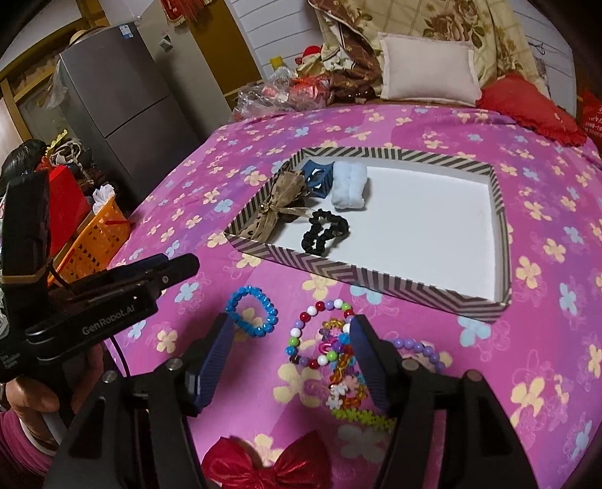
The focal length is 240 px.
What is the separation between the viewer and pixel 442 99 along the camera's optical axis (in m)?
0.60

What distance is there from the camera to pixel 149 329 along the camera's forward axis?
27.3 cm

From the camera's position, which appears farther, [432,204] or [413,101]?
[413,101]

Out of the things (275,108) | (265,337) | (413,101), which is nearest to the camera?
(265,337)

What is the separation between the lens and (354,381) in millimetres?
156

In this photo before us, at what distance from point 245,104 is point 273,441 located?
3.375 ft

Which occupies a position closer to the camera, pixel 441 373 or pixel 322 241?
pixel 441 373

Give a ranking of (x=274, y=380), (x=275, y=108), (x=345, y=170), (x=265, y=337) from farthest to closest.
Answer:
(x=275, y=108) → (x=345, y=170) → (x=265, y=337) → (x=274, y=380)

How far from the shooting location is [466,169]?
0.877ft

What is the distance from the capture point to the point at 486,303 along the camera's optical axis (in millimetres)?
138

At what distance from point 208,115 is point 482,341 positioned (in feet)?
6.27

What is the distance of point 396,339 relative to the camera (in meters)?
0.17

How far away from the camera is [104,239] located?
0.45 metres

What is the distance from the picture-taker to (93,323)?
7.4 centimetres

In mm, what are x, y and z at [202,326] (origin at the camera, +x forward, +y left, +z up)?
(252, 119, -98)

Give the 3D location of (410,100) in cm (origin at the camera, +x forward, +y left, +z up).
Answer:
(68.1, -41.2, 53.9)

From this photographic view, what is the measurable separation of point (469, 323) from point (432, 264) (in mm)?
74

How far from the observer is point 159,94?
1.03 meters

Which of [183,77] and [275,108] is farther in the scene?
[183,77]

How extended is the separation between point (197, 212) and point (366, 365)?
0.45 meters

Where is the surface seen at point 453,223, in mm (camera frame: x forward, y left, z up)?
(239, -185, 28)

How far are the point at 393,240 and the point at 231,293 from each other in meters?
0.20

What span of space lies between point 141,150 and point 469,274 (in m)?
1.48
